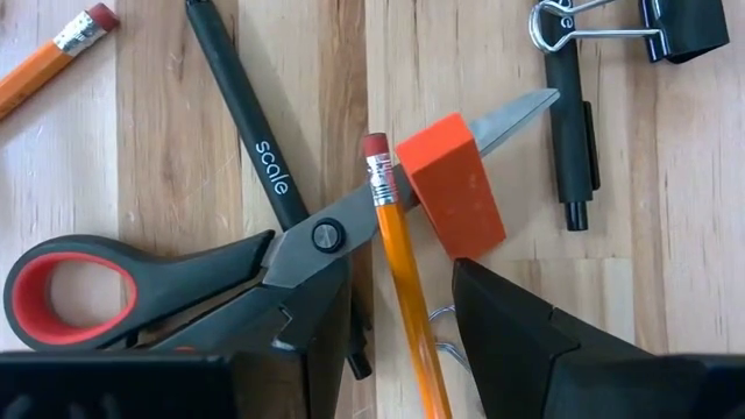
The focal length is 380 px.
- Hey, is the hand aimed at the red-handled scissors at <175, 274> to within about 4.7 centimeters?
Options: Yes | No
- No
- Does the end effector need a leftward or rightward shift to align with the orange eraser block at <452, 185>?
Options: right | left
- right
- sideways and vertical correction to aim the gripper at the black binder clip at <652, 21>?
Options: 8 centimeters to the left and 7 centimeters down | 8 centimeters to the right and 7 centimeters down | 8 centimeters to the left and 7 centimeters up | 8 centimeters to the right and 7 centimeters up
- 8 centimeters to the right and 7 centimeters up
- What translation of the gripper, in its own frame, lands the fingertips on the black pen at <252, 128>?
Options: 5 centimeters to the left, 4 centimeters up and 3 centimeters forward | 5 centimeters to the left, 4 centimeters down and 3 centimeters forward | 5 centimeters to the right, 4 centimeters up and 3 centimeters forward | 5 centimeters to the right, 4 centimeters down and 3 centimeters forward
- 5 centimeters to the left, 4 centimeters up and 3 centimeters forward
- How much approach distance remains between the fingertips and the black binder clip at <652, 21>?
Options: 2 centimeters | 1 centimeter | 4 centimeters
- 4 centimeters
